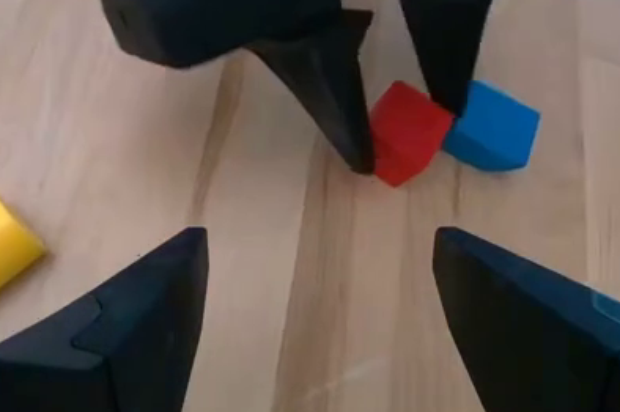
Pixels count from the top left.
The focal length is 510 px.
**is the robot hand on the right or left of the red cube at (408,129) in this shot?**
left

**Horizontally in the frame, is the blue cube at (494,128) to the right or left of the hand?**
right

